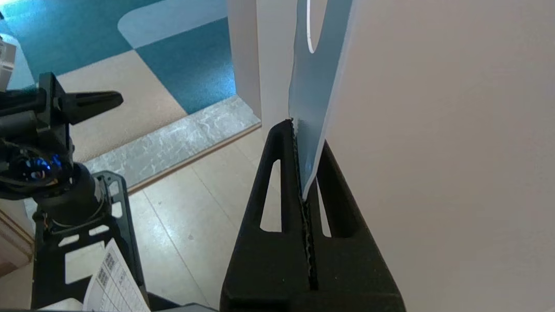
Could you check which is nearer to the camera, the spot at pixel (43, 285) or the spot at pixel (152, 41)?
The spot at pixel (43, 285)
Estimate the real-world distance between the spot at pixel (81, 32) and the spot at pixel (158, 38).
0.53 meters
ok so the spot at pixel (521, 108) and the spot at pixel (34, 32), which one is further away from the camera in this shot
The spot at pixel (34, 32)
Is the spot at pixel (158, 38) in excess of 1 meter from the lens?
Yep
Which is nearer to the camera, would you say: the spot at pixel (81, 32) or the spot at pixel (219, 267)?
The spot at pixel (219, 267)
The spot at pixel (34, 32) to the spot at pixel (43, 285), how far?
2.23 meters
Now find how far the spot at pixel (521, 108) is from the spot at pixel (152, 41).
1.99 meters
